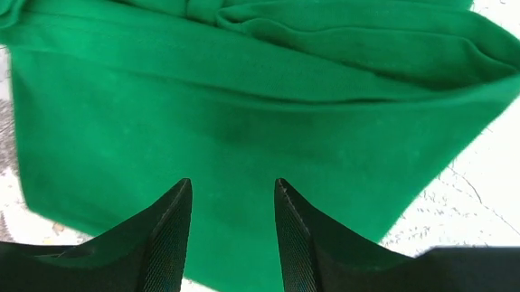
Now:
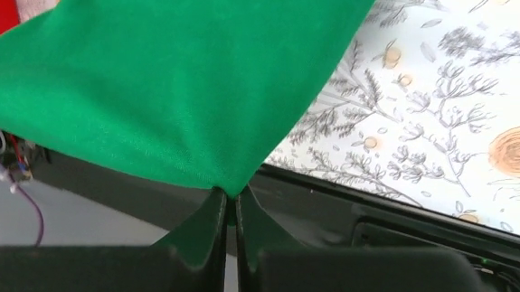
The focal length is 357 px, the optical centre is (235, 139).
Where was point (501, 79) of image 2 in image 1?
out of view
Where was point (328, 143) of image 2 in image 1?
out of view
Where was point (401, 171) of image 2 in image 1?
out of view
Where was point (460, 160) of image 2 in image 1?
out of view
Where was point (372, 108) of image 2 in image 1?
out of view
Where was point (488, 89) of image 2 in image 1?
out of view
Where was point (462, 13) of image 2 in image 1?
out of view
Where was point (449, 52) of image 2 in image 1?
out of view
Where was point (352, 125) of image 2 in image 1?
out of view
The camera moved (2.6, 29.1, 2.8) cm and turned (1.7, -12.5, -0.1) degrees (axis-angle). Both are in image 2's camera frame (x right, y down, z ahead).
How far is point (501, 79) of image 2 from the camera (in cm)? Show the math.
In image 1: out of view, so can't triangulate
Depth: about 22.1 cm
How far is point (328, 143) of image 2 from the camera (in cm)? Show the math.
In image 1: out of view, so can't triangulate
Depth: about 29.4 cm
